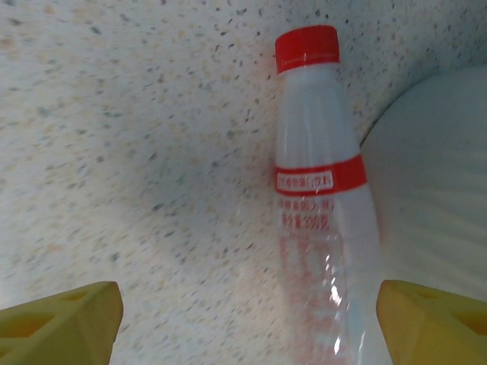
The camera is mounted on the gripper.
Q1. remaining end effector advance to the bottle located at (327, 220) (meters)? Return JSON.
A1. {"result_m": 0.049}

Q2. Find the gripper displacement, left-right and up-down in the camera view, that aligns it with the red cap. Answer in meters. Return JSON. Count right and up as positive.
A2. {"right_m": 0.026, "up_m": 0.070}

Q3. What lateral correction lines the TCP up with the bottle (meters)? Return JSON. Count right as positive.
A3. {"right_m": 0.037}

Q4. How deep is the red cap relative to the fingertips, in the gripper's pointing direction (meters)? Return JSON.
A4. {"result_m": 0.079}

